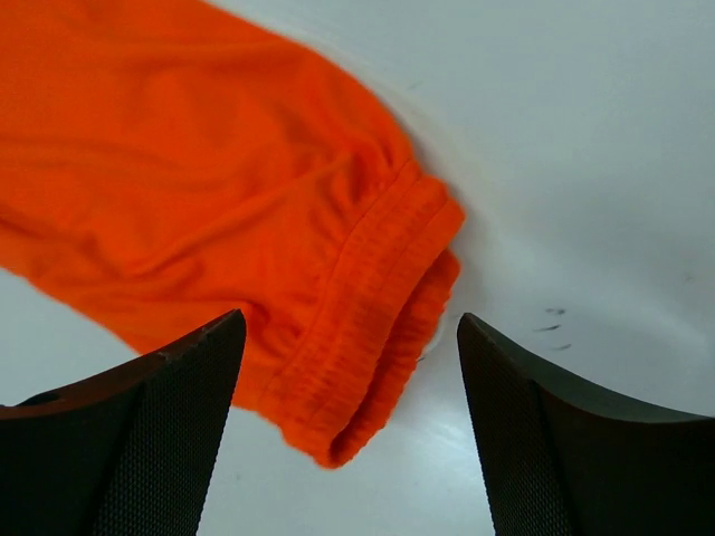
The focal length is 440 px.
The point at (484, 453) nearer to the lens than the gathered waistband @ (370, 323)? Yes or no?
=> Yes
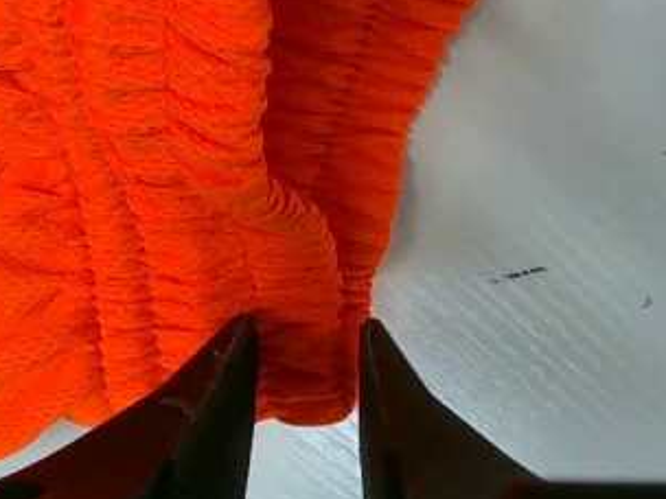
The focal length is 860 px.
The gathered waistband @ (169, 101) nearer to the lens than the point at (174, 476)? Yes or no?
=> No
